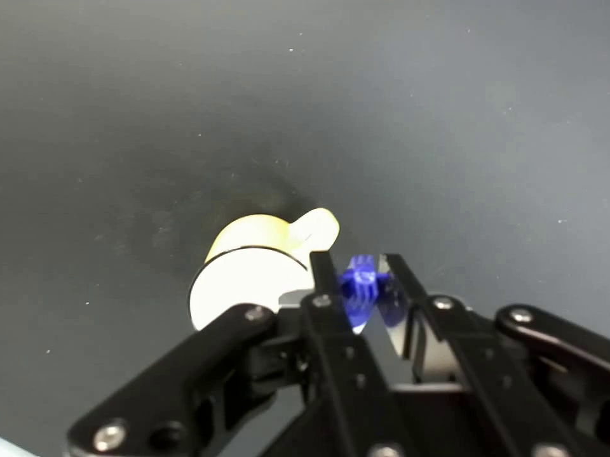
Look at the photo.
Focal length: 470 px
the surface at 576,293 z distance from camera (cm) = 43.7
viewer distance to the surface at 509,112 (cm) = 37.6
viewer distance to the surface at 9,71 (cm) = 34.6
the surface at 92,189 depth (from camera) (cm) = 38.1
